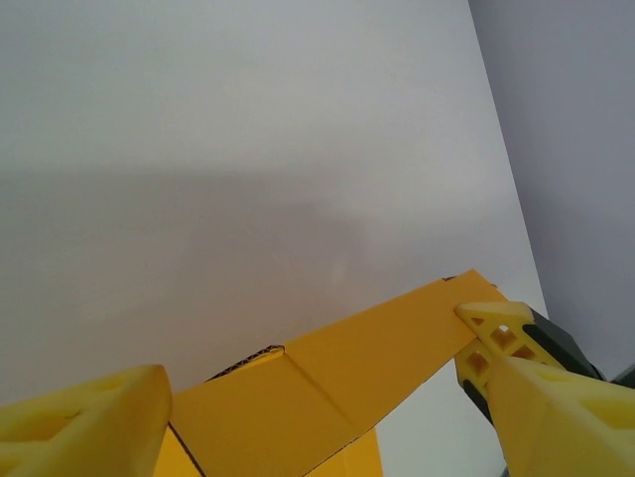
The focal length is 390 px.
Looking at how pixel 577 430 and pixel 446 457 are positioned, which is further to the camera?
pixel 446 457

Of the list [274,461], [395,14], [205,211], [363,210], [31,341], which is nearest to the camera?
[274,461]

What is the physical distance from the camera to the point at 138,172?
23.4cm

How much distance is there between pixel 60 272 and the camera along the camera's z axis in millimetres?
200

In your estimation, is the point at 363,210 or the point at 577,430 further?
the point at 363,210

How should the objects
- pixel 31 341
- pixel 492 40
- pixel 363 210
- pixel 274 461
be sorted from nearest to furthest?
pixel 274 461, pixel 31 341, pixel 363 210, pixel 492 40

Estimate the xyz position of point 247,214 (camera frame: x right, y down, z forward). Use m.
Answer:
(-0.049, -0.018, 0.287)

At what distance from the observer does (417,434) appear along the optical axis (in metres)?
0.380

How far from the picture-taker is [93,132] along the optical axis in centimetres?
21.9

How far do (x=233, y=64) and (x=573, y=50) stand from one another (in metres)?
0.521

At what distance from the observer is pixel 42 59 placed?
20.6 cm

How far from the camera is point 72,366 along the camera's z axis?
0.199 metres

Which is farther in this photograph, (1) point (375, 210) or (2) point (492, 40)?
(2) point (492, 40)

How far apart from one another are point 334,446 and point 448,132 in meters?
0.507

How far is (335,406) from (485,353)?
0.084m

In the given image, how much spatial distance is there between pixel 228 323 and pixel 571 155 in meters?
0.573

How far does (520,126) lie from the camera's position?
622 millimetres

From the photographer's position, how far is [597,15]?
20.63 inches

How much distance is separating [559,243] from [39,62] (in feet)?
2.251

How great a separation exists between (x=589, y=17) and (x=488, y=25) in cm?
14.0

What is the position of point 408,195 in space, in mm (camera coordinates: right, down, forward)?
(107, -49, 444)

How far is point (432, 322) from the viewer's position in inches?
6.58

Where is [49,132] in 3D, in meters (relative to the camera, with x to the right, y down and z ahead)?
(-0.140, -0.056, 0.204)
